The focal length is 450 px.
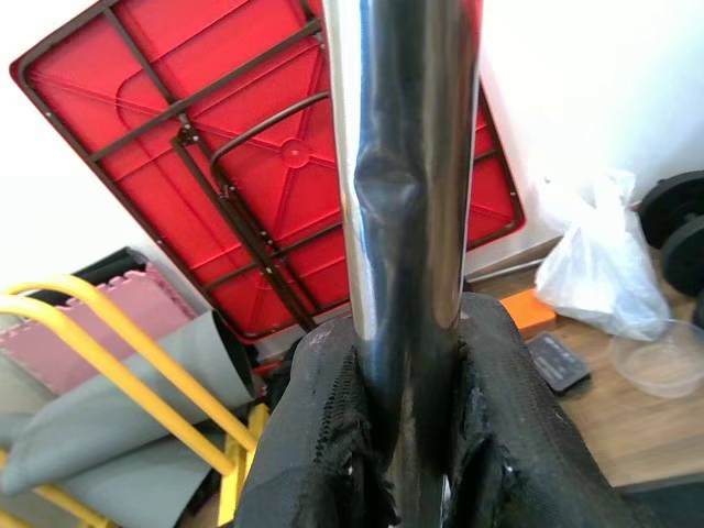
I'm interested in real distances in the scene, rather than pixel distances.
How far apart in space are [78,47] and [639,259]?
1.25m

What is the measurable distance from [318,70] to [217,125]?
258 mm

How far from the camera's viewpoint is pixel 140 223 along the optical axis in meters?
1.11

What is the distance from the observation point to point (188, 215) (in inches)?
44.10

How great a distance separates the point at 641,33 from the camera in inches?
38.99

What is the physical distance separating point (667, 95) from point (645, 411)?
73.9 cm

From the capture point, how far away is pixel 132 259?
4.005ft

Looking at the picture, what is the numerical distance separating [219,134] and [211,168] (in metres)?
0.08

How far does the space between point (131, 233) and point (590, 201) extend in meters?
1.21

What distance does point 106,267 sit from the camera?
1.23m

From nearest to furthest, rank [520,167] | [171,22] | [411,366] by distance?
[411,366] < [171,22] < [520,167]

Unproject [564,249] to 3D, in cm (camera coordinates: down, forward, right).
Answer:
(-2.5, 103.7, 49.6)

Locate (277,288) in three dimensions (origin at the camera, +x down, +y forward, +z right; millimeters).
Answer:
(74, 1149, -190)

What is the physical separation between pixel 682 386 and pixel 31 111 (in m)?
1.52

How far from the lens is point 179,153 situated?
3.197ft

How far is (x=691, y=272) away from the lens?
3.044 ft

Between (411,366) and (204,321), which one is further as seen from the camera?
(204,321)

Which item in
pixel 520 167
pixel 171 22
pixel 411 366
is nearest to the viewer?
pixel 411 366

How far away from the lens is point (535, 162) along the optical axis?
1.14 m

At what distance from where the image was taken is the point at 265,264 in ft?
3.66

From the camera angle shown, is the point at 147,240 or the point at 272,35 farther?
the point at 147,240

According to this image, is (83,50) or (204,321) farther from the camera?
(204,321)

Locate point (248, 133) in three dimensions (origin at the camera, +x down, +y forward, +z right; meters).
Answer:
(-0.272, 0.965, -0.224)
